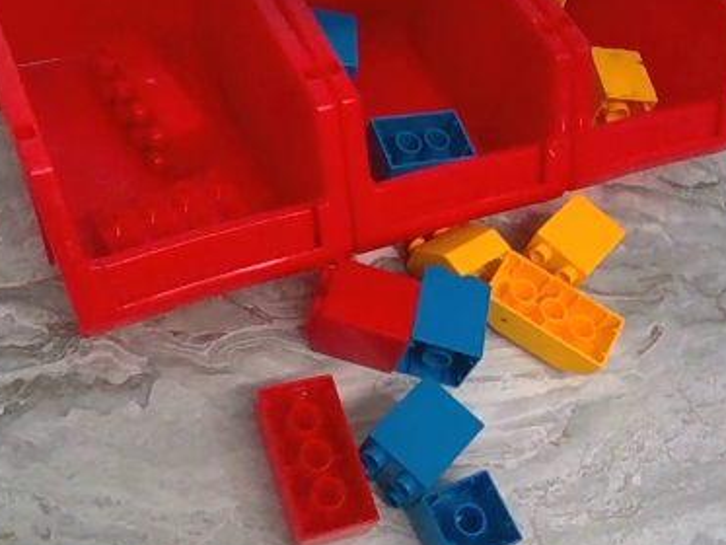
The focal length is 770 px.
In Hebrew reading order, which of the orange-yellow brick at pixel column 542, row 314 or the red lego at pixel column 308, row 436 would be read first?
Answer:
the orange-yellow brick
Trimming a strip off just one side edge, which side, left or right, would you crop to cut out the orange-yellow brick at pixel column 542, row 314 but keep the red lego at pixel column 308, row 436?
Answer:
right
